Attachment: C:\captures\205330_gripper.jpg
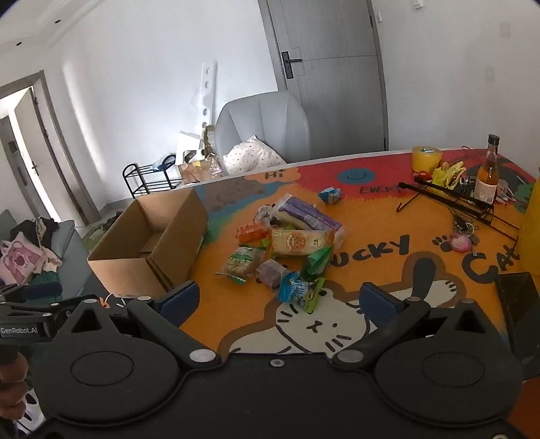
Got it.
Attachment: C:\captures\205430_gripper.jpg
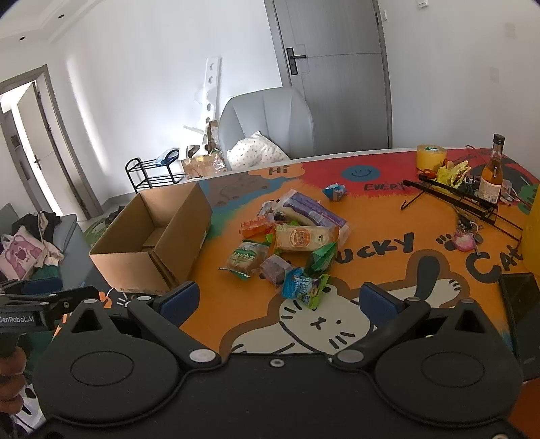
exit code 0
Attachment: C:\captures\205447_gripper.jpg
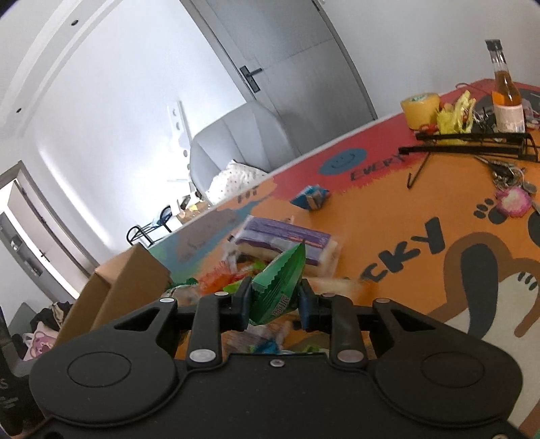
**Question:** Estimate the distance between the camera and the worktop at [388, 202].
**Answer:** 11.6 in

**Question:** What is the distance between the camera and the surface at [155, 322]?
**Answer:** 2.8 in

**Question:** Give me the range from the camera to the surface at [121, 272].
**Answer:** 11.6 in

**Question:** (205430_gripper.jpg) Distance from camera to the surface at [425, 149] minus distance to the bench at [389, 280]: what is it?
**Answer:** 8.1 in

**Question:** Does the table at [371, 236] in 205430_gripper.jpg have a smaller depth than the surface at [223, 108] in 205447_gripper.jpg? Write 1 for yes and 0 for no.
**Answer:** 1

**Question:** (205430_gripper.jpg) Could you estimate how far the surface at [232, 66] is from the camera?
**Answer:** 70.5 in

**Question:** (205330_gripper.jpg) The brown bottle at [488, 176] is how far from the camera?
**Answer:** 14.5 in

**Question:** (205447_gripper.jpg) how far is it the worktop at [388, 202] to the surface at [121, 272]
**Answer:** 14.4 in

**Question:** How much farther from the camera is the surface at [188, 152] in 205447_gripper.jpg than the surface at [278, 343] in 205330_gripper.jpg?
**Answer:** 65.6 in

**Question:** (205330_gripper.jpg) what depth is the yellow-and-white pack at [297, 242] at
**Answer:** 15.0 in

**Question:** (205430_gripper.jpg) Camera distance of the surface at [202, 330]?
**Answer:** 12.5 in

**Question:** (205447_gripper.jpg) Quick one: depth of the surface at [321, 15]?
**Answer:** 56.3 in

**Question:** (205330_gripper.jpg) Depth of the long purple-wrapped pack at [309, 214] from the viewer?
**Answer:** 16.5 in

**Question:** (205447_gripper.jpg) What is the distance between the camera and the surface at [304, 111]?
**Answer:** 73.6 in

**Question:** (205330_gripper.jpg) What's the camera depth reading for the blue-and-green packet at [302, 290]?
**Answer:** 12.5 in

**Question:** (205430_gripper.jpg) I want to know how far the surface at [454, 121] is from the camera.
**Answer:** 36.0 in

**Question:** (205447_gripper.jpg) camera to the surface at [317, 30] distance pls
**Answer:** 59.3 in

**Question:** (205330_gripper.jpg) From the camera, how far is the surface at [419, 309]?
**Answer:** 2.9 in

